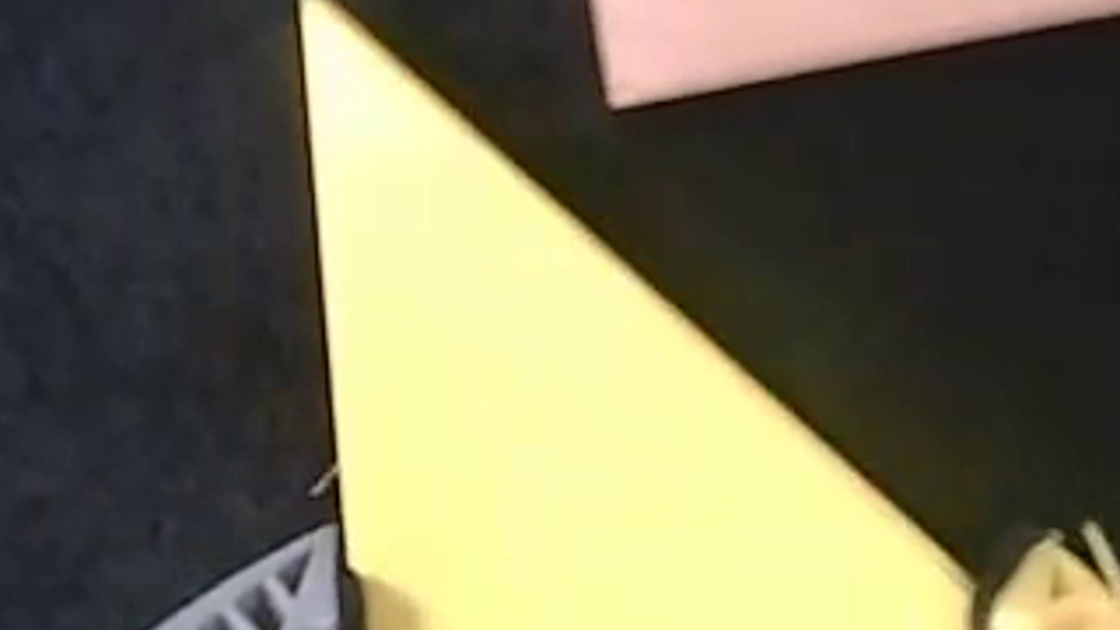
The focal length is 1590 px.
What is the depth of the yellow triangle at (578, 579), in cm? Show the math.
Real size ≈ 3.9 cm
Opposite edges: (366, 597), (938, 549)
Apparent size = sqrt((938 - 366)^2 + (597 - 549)^2) = 574 px
Distance from the camera = focal length * real size / apparent size = 1590 * 3.9 / 574 = 10.8 cm
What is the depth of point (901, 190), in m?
0.108
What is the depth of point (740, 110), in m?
0.107
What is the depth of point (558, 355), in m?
0.105
